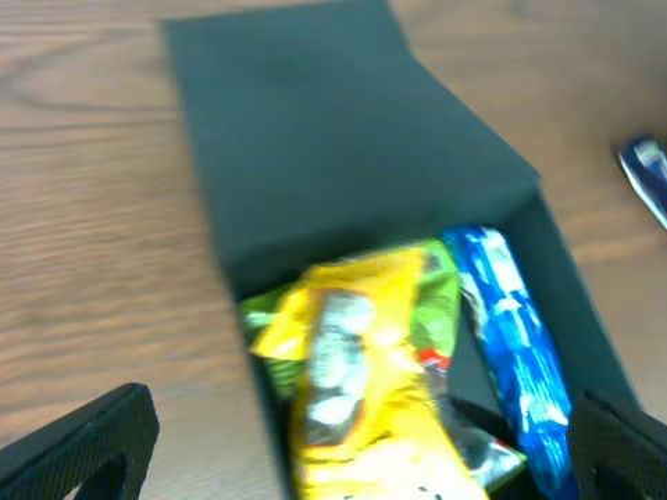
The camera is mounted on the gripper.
Question: If the yellow packet near (374, 452) had to go to where the green packet near (432, 324) is, what would the move be in the camera's left/right, up/down and forward/back directions?
[a] left: 0.039 metres / down: 0.053 metres / forward: 0.062 metres [b] right: 0.039 metres / down: 0.053 metres / forward: 0.062 metres [c] left: 0.039 metres / up: 0.053 metres / forward: 0.062 metres [d] right: 0.039 metres / up: 0.053 metres / forward: 0.062 metres
Answer: d

Question: With respect to the picture, does the lid near (349, 160) head down or up to reach the yellow packet near (374, 452)?
[a] up [b] down
Answer: b

Question: Will moving the gripper forward by 0.1 metres undershoot the lid near (349, 160) at the fingertips?
[a] No [b] Yes
Answer: b

